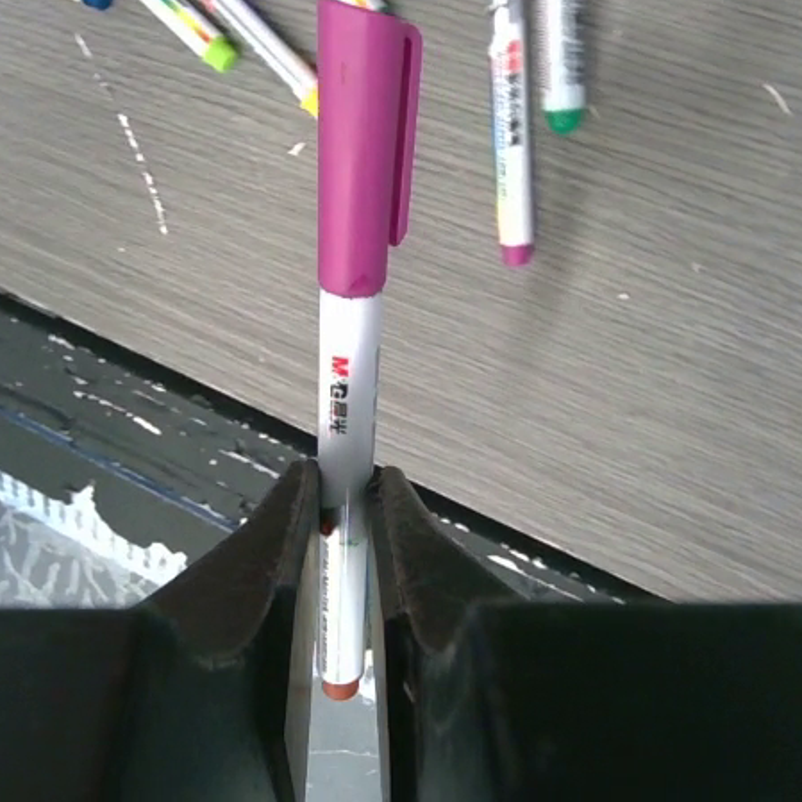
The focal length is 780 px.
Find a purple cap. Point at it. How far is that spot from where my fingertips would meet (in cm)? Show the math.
Where the fingertips would meet: pixel (341, 477), depth ≈ 14.9 cm
Purple cap: pixel (368, 41), depth ≈ 9.8 cm
Ahead = object depth - fingertip depth = 9.8 - 14.9 = -5.1 cm
Right of the fingertips ≈ 0.5 cm
Down from the fingertips ≈ -6.2 cm
Total distance = √(ahead² + right² + down²) = √((-5.1)² + 0.5² + (-6.2)²) = 8.0 cm
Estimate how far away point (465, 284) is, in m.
0.271
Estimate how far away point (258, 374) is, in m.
0.327
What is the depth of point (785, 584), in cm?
27.3
